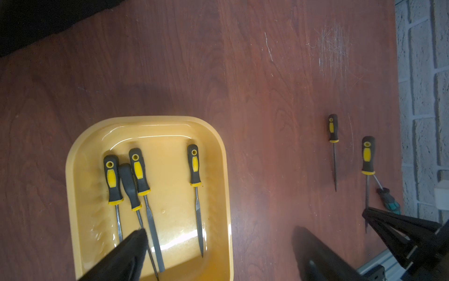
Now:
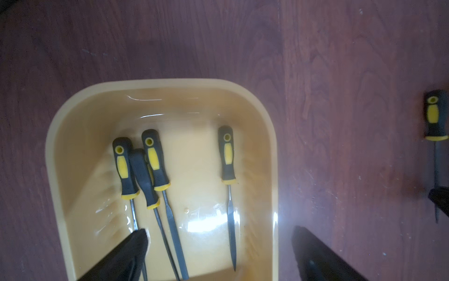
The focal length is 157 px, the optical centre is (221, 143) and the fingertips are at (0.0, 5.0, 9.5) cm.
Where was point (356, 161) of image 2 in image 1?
[279, 166]
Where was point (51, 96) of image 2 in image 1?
[45, 122]
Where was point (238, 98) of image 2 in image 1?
[201, 127]
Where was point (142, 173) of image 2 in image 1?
[128, 182]
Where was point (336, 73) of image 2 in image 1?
[262, 110]
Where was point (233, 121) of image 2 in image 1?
[198, 140]
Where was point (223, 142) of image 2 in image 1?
[191, 155]
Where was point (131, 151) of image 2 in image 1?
[119, 165]
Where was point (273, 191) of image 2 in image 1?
[226, 191]
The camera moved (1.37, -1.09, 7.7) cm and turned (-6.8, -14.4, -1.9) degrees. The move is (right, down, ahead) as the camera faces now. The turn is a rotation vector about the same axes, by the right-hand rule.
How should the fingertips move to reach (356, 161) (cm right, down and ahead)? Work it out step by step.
Match in image 1: (279, 166)
Lens distortion: small
With the camera's turn undone = (279, 166) rotated by (6.8, 14.4, 1.9) degrees = (328, 152)
Disparity in x = 328 - 356 = -28 px
Pixels from centre = 328 - 221 = 107 px
Depth = (focal length * move right - pixels from centre * move ahead) / disparity = (157 * 1.37 - 107 * 7.7) / (-28) = (215.09 - 823.9) / (-28) = -608.81 / (-28) = 21.7 cm
Right of the camera = (x - centre x) * depth / focal length = (356 - 221) * 21.7 / 157 = 18.7 cm
Down from the camera = (y - centre y) * depth / focal length = (161 - 143) * 21.7 / 157 = 2.5 cm
From the fingertips = (right, down, depth) - fingertips = (18.7, 2.5, 21.7) - (0.0, 5.0, 9.5) = (18.7, -2.5, 12.2) cm
Is that point where the fingertips would close? no
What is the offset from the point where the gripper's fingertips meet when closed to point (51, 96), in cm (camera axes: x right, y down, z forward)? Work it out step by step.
Match in image 1: (45, 122)
Lens distortion: small
With the camera's turn undone = (45, 122) rotated by (6.8, 14.4, 1.9) degrees = (114, 105)
Disparity in x = 114 - 51 = 63 px
Pixels from centre = 114 - 221 = -107 px
Depth = (focal length * move right - pixels from centre * move ahead) / disparity = (157 * 1.37 - (-107) * 7.7) / 63 = (215.09 - (-823.9)) / 63 = 1038.99 / 63 = 16.5 cm
Right of the camera: about -17.9 cm
Down from the camera: about -4.7 cm
From the fingertips = (right, down, depth) - fingertips = (-17.9, -4.7, 16.5) - (0.0, 5.0, 9.5) = (-17.9, -9.7, 7.0) cm
Is that point where the fingertips would close? no
